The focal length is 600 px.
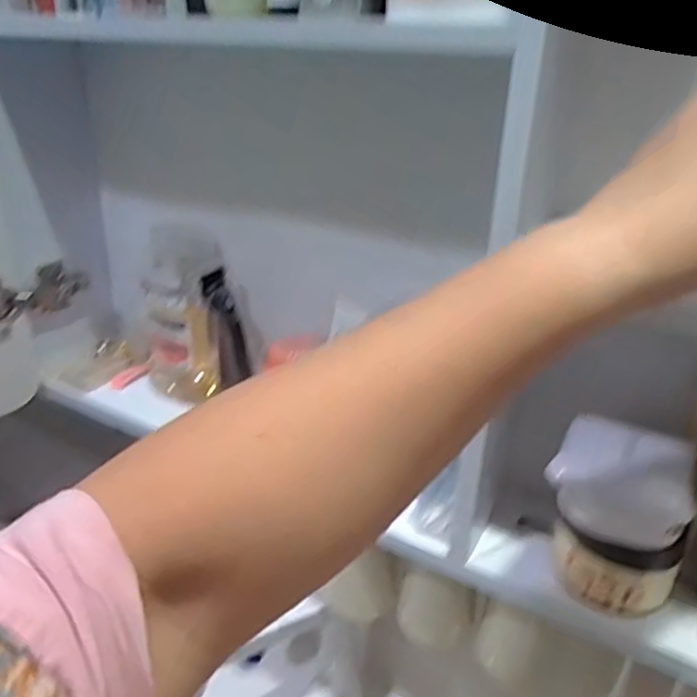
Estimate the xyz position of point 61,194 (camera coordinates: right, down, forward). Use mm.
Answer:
(-283, -153, 588)

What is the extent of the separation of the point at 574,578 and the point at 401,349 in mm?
269

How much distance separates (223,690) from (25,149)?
24.62 inches

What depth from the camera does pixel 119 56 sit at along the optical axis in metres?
0.544

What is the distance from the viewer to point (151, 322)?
1.889 feet

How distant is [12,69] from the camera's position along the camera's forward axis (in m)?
0.516

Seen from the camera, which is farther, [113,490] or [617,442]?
[617,442]

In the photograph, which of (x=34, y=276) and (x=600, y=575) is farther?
(x=34, y=276)

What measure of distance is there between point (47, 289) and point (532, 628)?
1.746 feet

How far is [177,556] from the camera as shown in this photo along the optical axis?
200 millimetres

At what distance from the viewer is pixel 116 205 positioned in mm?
625

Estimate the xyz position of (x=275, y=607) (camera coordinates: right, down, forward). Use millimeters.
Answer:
(-27, 97, 230)

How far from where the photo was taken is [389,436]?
0.681ft

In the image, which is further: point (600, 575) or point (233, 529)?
point (600, 575)

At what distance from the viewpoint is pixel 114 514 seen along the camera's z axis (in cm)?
20.1

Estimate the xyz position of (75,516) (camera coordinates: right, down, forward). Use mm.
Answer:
(-88, 54, 197)

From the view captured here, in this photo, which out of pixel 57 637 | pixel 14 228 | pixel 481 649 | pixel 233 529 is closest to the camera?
pixel 57 637

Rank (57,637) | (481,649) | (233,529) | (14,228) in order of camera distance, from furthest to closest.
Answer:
(14,228) → (481,649) → (233,529) → (57,637)

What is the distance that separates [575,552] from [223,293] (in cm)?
34.7

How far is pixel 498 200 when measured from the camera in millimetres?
312

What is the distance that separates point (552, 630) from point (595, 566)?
0.106 metres

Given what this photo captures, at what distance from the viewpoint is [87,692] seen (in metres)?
0.172

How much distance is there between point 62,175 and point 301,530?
1.692 ft
